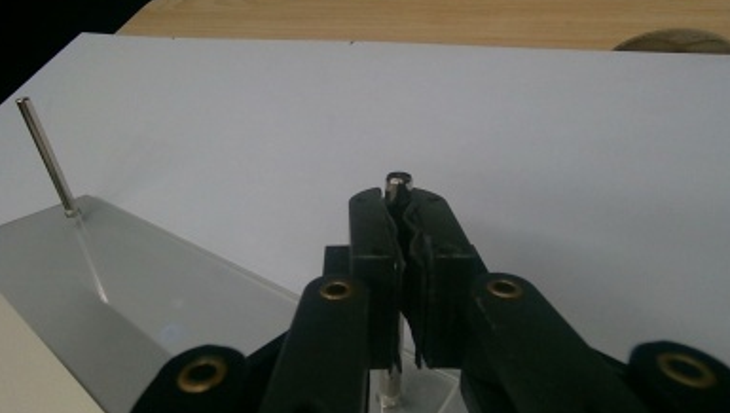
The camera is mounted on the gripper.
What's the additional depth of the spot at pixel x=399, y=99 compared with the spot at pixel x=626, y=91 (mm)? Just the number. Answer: 42
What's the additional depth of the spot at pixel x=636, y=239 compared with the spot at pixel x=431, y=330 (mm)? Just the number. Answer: 46
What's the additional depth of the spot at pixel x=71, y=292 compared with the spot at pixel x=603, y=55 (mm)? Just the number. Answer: 32
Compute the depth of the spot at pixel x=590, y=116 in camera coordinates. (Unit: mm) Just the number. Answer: 156
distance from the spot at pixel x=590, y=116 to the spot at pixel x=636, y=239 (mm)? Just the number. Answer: 53
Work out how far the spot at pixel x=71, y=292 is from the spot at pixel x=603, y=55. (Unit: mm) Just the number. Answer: 268
